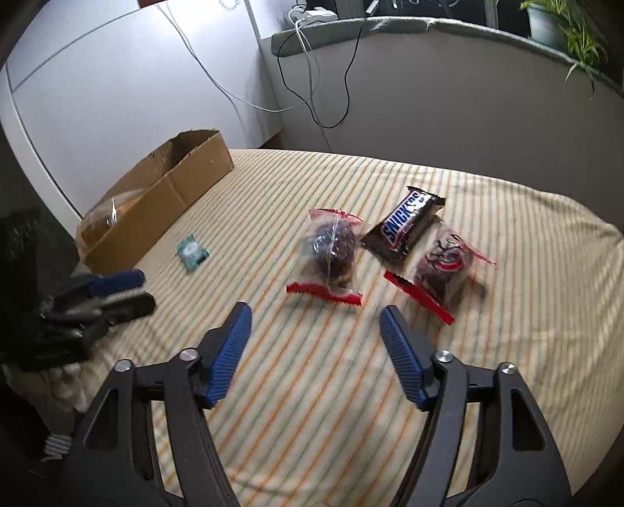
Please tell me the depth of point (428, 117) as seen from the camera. about 461 mm
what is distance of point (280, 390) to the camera about 135 mm
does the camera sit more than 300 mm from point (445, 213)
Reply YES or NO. NO
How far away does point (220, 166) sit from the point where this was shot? about 313 mm
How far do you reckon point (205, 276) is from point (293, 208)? about 112 mm
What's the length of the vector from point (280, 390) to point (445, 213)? about 199 mm
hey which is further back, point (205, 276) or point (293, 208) point (293, 208)
